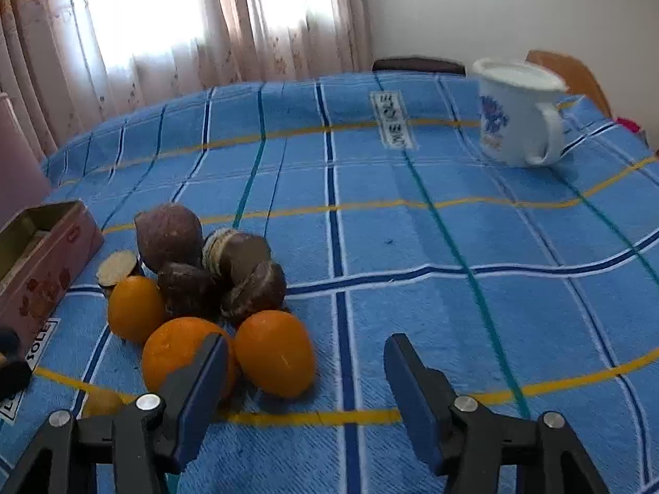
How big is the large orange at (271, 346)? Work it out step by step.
Real size ≈ 4.0 cm
Endpoints: (258, 312), (292, 397)
Size in pixels = sqrt((292 - 258)^2 + (397 - 312)^2) = 92 px
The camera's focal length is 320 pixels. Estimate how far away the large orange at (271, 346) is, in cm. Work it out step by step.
Depth = focal length * real size / size in pixels = 320 * 4.0 / 92 = 13.9 cm
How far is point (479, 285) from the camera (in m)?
0.160
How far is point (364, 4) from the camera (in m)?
1.760
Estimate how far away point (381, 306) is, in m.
0.163
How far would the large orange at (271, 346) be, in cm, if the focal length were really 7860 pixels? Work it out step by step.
Depth = focal length * real size / size in pixels = 7860 * 4.0 / 92 = 341.7 cm
